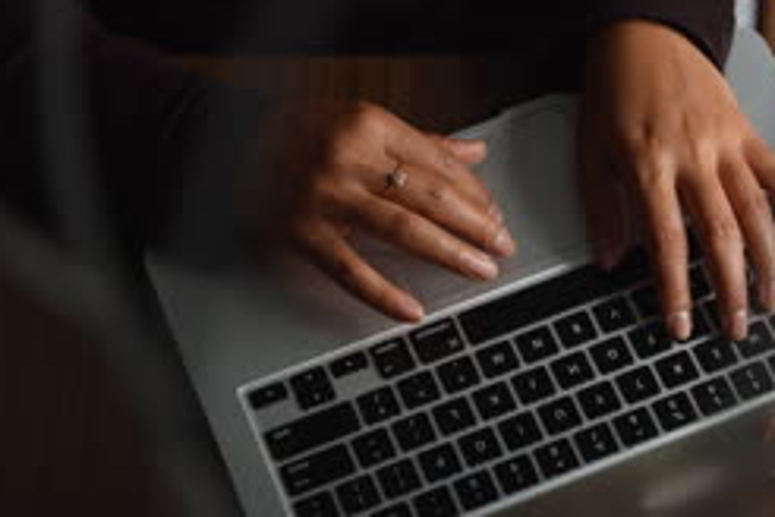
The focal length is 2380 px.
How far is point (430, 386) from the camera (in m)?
1.068
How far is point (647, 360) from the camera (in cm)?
107.0
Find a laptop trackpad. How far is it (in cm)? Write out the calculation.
Location: (521, 200)
Endpoints: (420, 301), (574, 99)
Apparent size = √((574 − 420)² + (301 − 99)²) = 254 px
Actual size ≈ 12.0 cm
Distance = focal length × actual size ÷ apparent size = 2380 × 12.0 ÷ 254 = 112.4 cm
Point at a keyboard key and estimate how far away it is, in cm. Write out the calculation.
Location: (540, 304)
Endpoints: (464, 329), (631, 272)
Apparent size = √((631 − 464)² + (329 − 272)²) = 176 px
Actual size ≈ 8.1 cm
Distance = focal length × actual size ÷ apparent size = 2380 × 8.1 ÷ 176 = 109.5 cm
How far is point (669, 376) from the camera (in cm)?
106.7
